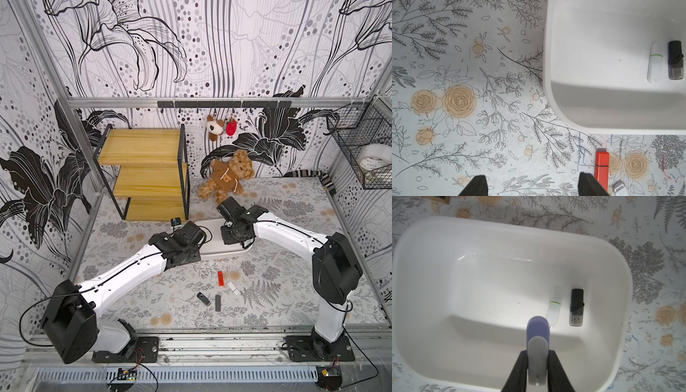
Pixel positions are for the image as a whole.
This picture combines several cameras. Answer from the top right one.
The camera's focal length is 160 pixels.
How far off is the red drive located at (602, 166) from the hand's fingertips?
6.9 inches.
